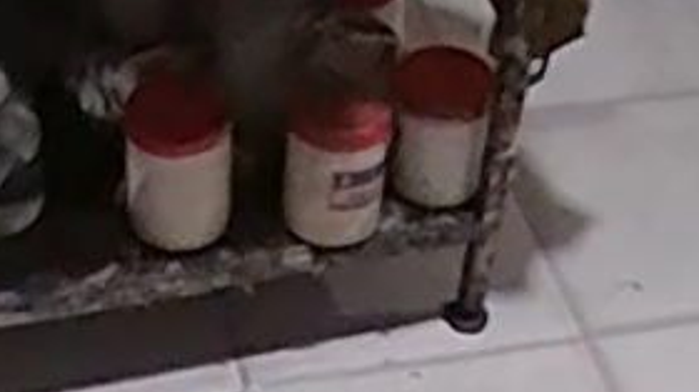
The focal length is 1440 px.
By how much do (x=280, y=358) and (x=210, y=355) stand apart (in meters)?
0.079

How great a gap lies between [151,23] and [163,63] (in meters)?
0.060

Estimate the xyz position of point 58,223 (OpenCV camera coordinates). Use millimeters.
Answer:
(-375, 35, 1852)

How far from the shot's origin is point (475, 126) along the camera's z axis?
150.7 cm

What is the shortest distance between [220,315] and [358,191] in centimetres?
25.4

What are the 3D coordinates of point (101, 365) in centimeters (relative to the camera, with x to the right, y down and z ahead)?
(-27.7, 18.9, 160.7)

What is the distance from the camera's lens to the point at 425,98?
1505mm

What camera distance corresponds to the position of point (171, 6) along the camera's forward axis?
1.689 m

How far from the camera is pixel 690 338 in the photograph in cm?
169.6

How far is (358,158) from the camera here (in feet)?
4.832

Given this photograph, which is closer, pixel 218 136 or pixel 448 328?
pixel 218 136

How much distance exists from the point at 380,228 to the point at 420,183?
0.065 metres

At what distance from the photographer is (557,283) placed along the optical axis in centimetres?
178.2

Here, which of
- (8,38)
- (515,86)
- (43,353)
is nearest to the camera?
(515,86)

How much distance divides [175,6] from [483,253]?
46.3 cm

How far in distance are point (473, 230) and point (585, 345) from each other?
8.40 inches

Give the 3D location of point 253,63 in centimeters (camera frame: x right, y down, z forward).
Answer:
(-10.6, -14.6, 158.1)

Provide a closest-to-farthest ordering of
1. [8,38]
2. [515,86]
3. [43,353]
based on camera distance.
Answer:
1. [515,86]
2. [43,353]
3. [8,38]

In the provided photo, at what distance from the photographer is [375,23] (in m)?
1.595

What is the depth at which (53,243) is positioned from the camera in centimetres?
184.1

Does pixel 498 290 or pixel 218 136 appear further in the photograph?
pixel 498 290

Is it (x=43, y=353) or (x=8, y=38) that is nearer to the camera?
(x=43, y=353)

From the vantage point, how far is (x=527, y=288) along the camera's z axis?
1.768m
